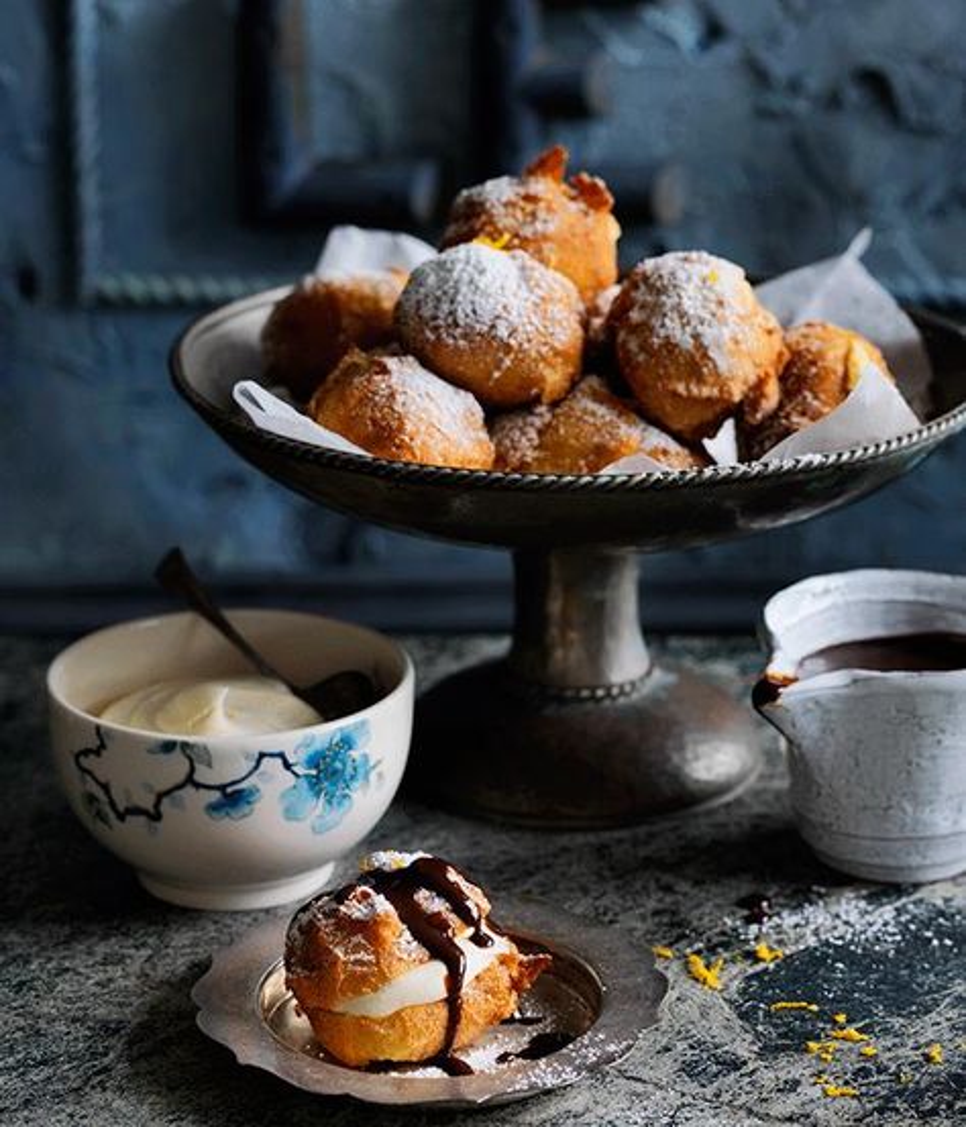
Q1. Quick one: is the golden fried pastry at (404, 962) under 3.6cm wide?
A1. No.

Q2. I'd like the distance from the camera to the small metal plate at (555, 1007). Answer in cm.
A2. 93.1cm.

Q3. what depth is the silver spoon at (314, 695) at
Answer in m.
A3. 1.043m.

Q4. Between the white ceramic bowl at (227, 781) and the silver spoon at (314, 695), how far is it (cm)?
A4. 8.2cm.

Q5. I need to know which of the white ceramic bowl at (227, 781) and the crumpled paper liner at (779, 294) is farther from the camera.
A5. The crumpled paper liner.

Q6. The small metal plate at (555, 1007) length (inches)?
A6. 5.3in.

